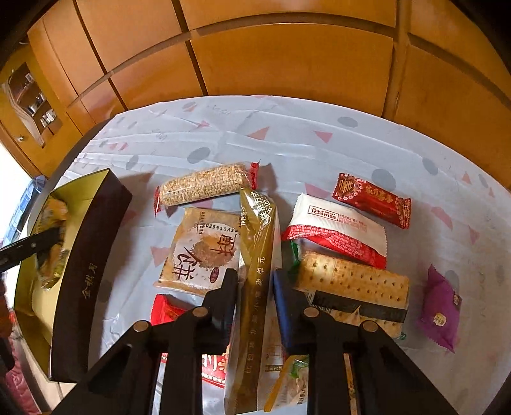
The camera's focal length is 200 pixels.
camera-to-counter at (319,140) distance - 22 cm
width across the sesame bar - 3 cm
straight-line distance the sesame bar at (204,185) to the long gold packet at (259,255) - 10 cm
